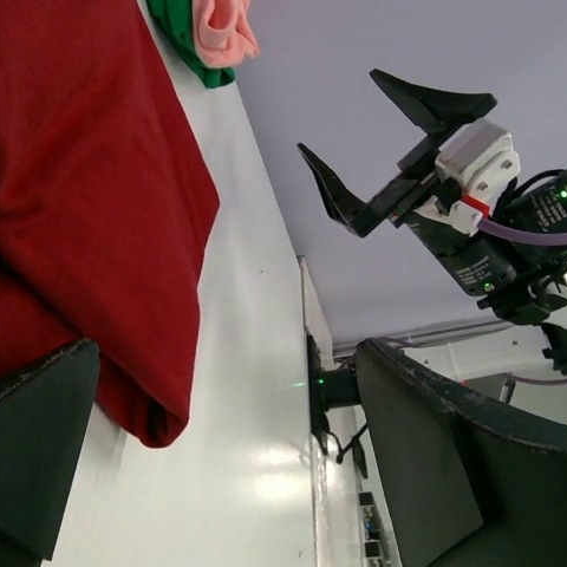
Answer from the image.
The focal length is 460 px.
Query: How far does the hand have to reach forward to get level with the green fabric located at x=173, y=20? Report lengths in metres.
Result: Estimated 0.319m.
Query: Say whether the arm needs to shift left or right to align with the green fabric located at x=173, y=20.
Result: Looks like left.
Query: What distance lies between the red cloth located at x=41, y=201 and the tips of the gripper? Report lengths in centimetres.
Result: About 7.4cm from the red cloth located at x=41, y=201.
